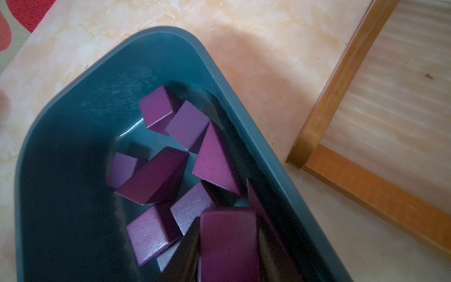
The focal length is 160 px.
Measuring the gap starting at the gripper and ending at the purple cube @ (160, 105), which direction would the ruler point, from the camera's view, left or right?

Left

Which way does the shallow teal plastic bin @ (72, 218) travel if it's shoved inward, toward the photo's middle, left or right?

Right

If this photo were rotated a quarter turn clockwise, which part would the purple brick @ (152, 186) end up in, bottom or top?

Top

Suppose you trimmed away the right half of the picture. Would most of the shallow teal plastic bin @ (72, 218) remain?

Yes

